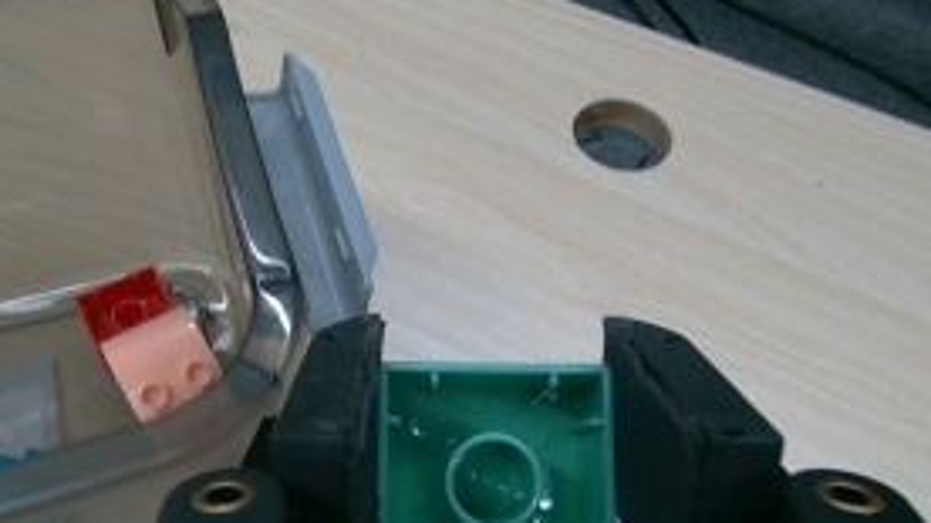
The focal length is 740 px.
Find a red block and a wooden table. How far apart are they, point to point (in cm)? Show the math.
Red block: pixel (126, 308), depth ≈ 27.6 cm
Wooden table: pixel (811, 261), depth ≈ 33.2 cm
Difference in the image plane ≈ 28.9 cm
Depth difference = 33.2 - 27.6 = 5.6 cm
Distance = √(difference in the image plane² + depth difference²) = √(28.9² + 5.6²) = 29.4 cm
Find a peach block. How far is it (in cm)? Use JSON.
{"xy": [163, 369], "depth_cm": 25.2}
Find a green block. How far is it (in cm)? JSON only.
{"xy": [494, 484], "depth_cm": 9.3}
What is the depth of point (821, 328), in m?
0.31
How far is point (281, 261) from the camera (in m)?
0.16
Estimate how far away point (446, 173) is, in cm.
35.0
